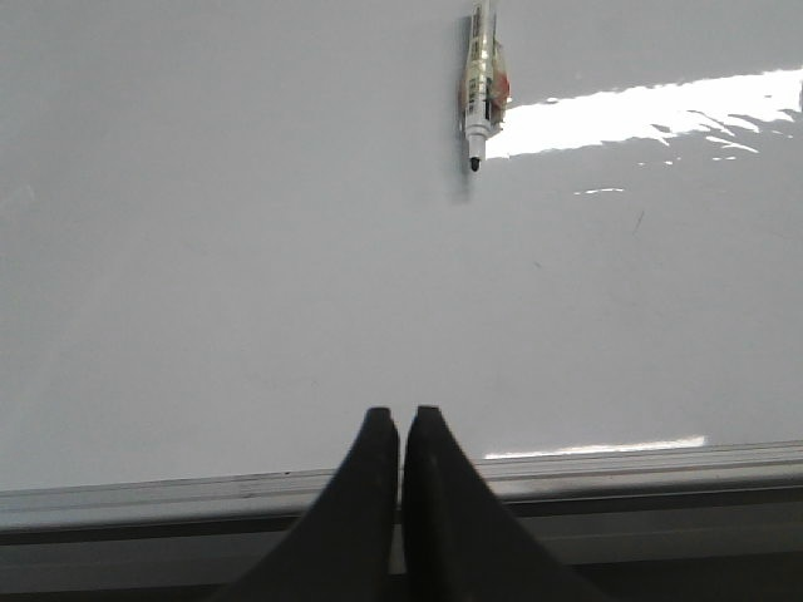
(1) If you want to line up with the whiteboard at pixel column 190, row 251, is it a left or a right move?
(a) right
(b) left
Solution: (b) left
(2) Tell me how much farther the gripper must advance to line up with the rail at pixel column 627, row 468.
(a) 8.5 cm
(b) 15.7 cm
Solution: (b) 15.7 cm
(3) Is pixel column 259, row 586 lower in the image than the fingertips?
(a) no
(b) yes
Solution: (b) yes
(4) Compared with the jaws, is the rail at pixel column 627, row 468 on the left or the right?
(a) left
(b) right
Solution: (b) right
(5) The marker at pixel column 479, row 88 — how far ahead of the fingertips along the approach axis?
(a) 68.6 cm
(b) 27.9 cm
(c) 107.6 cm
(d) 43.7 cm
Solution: (b) 27.9 cm
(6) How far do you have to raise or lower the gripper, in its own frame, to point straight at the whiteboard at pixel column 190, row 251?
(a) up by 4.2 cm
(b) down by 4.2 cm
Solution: (b) down by 4.2 cm
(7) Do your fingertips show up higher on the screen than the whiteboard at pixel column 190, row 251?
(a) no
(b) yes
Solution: (a) no
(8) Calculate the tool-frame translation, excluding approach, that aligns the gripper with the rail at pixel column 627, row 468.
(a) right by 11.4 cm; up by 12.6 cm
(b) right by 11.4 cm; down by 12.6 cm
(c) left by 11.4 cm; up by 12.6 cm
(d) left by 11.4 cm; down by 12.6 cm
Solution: (b) right by 11.4 cm; down by 12.6 cm
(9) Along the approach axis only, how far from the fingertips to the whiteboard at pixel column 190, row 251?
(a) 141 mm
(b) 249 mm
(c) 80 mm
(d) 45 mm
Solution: (b) 249 mm
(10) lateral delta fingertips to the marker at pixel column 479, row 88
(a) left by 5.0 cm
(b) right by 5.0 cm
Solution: (b) right by 5.0 cm
